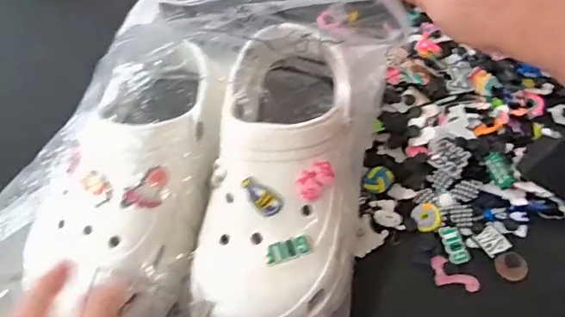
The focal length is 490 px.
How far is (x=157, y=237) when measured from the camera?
0.334 meters

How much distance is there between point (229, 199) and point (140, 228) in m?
0.063

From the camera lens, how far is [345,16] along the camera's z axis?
56.6 cm

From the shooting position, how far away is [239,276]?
30.6cm

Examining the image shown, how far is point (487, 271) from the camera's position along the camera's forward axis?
0.384 m

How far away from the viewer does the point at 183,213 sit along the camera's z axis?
0.371 m

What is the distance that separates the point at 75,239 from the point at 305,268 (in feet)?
0.505

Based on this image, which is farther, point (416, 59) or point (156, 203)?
point (416, 59)

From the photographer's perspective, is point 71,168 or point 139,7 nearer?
point 71,168

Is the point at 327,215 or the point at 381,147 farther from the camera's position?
the point at 381,147

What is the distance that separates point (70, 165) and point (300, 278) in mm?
176

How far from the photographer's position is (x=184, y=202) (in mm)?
371

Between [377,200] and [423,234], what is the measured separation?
0.047 metres

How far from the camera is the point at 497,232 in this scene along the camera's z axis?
39.8 centimetres

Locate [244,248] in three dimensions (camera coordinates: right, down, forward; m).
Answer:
(-0.024, 0.057, 0.312)

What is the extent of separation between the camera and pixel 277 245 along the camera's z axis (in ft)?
1.022

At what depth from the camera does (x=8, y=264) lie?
0.335 meters

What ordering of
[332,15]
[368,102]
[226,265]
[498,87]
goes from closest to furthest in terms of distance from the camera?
[226,265] < [368,102] < [498,87] < [332,15]

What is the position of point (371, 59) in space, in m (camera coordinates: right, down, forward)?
(0.077, -0.086, 0.422)

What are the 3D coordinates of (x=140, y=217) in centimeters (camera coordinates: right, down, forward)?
(-9.5, 3.9, 32.7)

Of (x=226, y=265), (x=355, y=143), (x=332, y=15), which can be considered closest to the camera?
(x=226, y=265)

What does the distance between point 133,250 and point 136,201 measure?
32mm

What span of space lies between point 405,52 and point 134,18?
0.882 feet
